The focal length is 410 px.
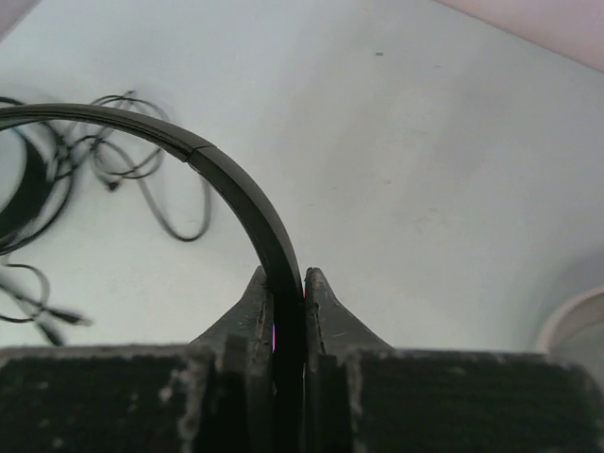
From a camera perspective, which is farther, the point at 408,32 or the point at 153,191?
the point at 408,32

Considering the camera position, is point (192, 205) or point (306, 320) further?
point (192, 205)

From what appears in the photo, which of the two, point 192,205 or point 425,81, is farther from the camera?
point 425,81

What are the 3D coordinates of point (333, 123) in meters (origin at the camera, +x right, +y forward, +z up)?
(0.035, 0.461, 0.117)

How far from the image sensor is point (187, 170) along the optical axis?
44.8cm

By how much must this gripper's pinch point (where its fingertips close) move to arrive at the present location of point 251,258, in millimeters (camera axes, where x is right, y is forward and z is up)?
(-48, 268, -14)

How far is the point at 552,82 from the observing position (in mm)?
468

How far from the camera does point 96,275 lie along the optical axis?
1.364 ft

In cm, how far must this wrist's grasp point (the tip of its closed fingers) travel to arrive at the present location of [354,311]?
26.3

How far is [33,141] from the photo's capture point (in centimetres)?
45.8

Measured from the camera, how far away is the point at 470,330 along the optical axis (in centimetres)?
39.0

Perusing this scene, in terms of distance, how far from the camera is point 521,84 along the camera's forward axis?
18.43 inches

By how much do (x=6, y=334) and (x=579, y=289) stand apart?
57.3cm

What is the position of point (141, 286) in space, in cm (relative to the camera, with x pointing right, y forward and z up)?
(-16.5, 41.1, -6.1)

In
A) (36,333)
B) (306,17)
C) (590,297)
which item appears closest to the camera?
(590,297)

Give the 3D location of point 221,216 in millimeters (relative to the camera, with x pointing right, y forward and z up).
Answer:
(-86, 431, 10)

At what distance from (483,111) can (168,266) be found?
0.385m

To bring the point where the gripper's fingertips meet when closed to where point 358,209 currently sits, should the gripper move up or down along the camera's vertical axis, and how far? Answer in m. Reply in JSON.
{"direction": "up", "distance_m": 0.036}

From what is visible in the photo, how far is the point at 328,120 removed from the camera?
46.2 cm

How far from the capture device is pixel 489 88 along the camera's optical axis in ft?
1.537

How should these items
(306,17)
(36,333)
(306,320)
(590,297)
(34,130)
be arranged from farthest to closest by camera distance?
(306,17) > (34,130) > (36,333) > (590,297) > (306,320)

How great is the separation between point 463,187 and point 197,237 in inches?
11.26

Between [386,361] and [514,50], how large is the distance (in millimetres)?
556

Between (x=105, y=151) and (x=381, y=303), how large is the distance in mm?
348

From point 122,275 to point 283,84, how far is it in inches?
11.02

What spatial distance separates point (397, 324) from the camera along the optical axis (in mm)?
394

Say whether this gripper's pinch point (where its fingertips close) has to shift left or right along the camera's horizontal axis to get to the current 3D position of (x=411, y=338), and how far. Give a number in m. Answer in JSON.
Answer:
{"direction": "right", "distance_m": 0.108}
